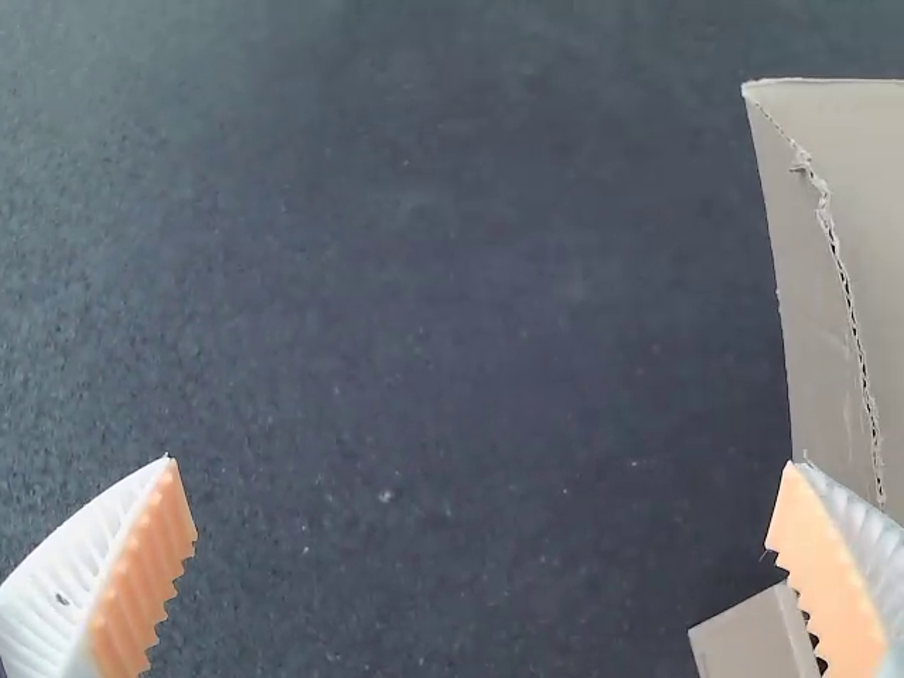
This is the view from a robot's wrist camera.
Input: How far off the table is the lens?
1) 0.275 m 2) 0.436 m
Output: 1) 0.275 m
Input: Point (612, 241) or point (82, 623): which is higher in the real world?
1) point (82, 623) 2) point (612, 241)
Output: 1) point (82, 623)
